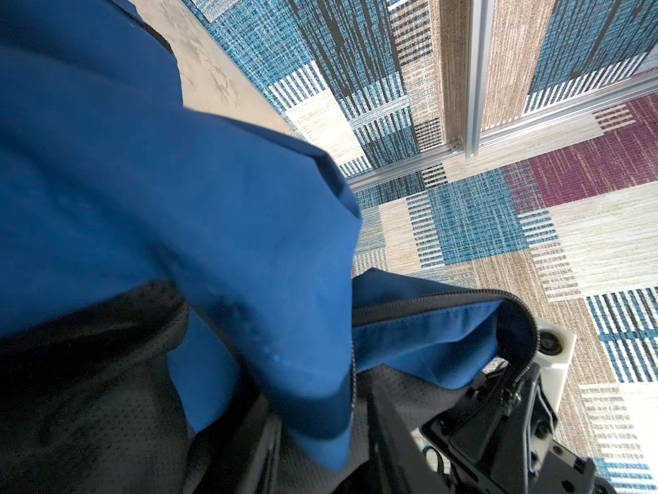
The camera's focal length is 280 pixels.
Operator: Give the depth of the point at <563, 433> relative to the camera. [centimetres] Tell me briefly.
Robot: 58.3 centimetres or so.
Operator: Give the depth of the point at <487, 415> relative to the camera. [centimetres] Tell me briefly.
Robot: 18.6 centimetres or so.
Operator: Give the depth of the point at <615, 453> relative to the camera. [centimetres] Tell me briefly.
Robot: 54.7 centimetres or so.
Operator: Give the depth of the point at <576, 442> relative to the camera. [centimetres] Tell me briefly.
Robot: 57.2 centimetres or so.
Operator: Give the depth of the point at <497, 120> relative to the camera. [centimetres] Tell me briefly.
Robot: 71.6 centimetres or so.
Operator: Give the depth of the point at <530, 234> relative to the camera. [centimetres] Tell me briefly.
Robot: 68.2 centimetres or so.
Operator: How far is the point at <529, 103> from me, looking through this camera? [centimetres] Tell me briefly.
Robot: Around 67.4 centimetres.
